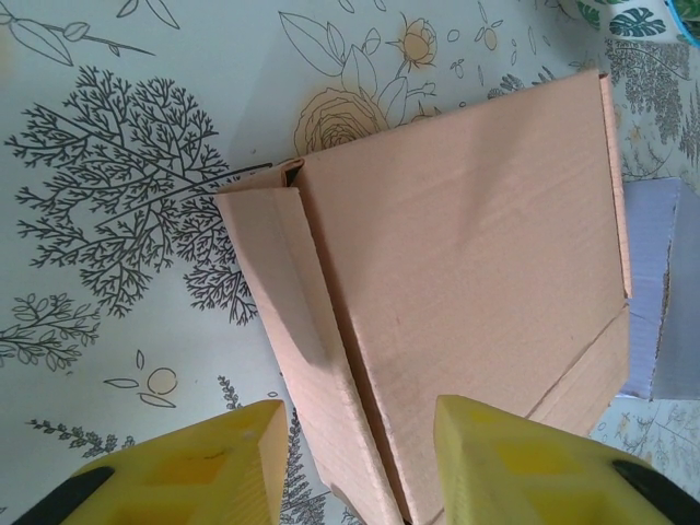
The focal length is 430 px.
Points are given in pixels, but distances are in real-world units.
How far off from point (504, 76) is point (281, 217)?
160mm

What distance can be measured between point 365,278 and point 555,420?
0.107 m

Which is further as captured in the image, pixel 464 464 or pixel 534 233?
pixel 534 233

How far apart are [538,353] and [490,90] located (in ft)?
0.387

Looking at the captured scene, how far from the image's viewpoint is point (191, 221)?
115 millimetres

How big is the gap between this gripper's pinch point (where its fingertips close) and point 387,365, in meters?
0.014

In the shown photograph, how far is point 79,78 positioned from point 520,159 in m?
0.120

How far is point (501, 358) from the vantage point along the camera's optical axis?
13.1 centimetres

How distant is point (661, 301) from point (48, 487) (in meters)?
0.285

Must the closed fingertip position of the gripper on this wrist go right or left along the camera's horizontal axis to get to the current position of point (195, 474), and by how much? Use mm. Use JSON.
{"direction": "left", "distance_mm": 29}

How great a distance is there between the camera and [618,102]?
0.271 metres

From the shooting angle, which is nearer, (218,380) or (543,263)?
(218,380)

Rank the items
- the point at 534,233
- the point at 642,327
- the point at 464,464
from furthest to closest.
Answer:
the point at 642,327 → the point at 534,233 → the point at 464,464

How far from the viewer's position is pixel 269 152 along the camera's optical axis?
0.128 metres

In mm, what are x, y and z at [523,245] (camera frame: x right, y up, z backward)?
(54, 6, -135)

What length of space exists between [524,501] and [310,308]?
5.3 cm

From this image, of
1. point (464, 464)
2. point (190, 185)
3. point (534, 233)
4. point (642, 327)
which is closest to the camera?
point (464, 464)

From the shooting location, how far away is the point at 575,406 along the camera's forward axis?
165 millimetres

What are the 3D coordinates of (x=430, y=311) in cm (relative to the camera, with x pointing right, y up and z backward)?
(2.0, -1.2, -10.9)

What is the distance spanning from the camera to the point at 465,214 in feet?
0.381

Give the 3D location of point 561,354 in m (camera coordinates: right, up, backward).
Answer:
(0.076, -0.033, -0.154)

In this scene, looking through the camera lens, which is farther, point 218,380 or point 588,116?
point 588,116

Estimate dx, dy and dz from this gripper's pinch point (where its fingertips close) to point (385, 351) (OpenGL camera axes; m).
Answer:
(0.006, 0.013, -0.007)

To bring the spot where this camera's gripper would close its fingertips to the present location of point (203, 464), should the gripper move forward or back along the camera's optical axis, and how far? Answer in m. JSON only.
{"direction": "back", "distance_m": 0.022}

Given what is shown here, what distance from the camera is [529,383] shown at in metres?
0.142

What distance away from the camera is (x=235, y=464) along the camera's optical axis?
6.5cm

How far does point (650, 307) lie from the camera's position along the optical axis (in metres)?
0.244
